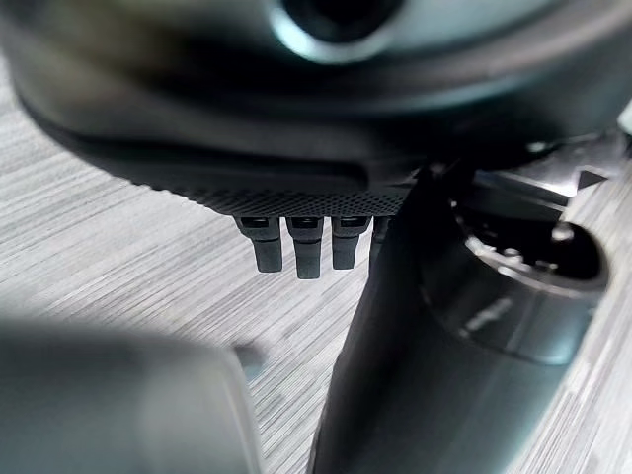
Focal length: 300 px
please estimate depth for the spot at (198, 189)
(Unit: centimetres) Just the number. 7.3
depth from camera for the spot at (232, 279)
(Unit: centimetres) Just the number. 55.4
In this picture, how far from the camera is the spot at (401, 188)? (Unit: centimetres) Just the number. 7.0
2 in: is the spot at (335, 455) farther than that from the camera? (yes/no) yes
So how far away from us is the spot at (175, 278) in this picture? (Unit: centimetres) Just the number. 51.7
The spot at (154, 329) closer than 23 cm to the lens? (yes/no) no
